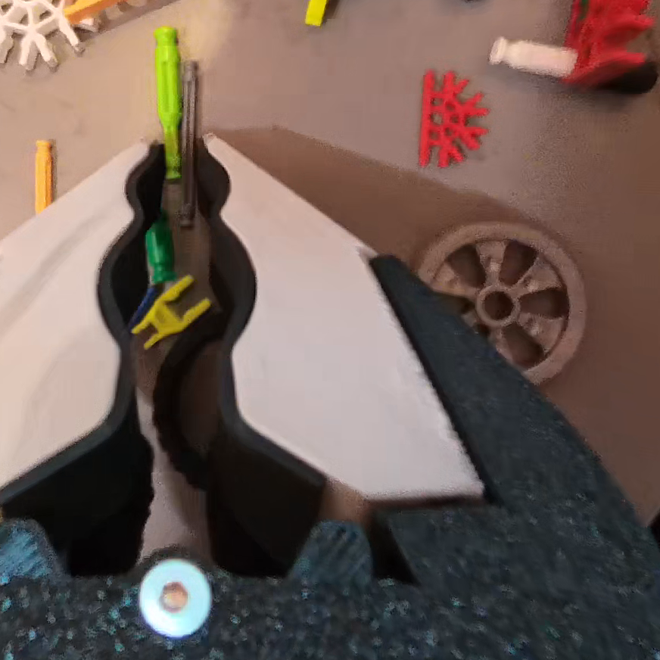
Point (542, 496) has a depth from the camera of 74 mm.
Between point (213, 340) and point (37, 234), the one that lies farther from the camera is point (213, 340).
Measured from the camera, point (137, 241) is 96 mm away.
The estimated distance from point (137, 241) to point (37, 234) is 17 mm.
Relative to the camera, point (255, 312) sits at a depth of 86 mm.
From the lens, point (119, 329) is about 86 mm away.
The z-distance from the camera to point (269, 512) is 78 mm.
